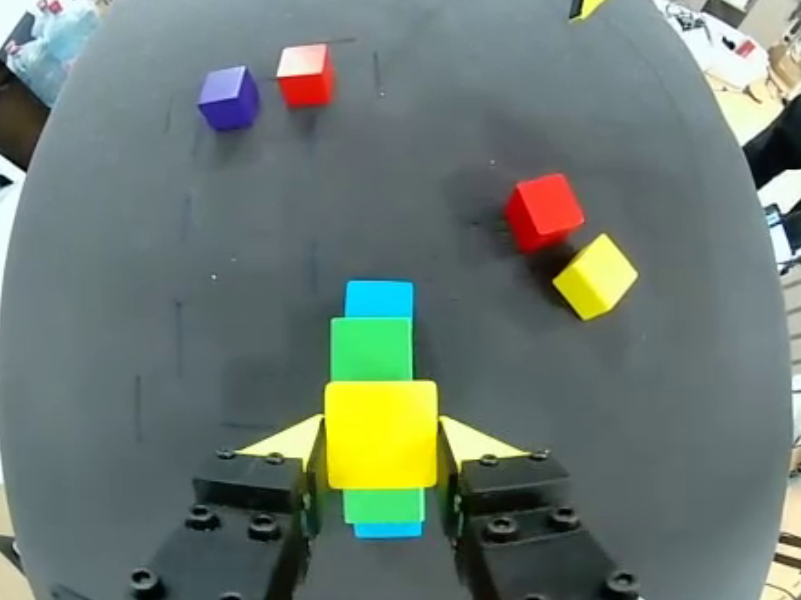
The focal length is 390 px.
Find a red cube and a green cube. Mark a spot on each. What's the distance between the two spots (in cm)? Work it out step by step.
Red cube: pixel (303, 68), depth ≈ 21.4 cm
Green cube: pixel (369, 345), depth ≈ 14.1 cm
Difference across the image ≈ 16.3 cm
Depth difference = 21.4 − 14.1 = 7.3 cm
Total distance = √(difference across the image² + depth difference²) = √(16.3² + 7.3²) = 17.9 cm
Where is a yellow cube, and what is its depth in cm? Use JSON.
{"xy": [382, 422], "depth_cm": 10.3}
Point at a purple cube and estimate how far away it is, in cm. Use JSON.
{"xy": [230, 99], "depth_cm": 21.2}
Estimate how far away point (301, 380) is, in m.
0.196
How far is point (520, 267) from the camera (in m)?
0.207
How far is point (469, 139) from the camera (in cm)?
23.0
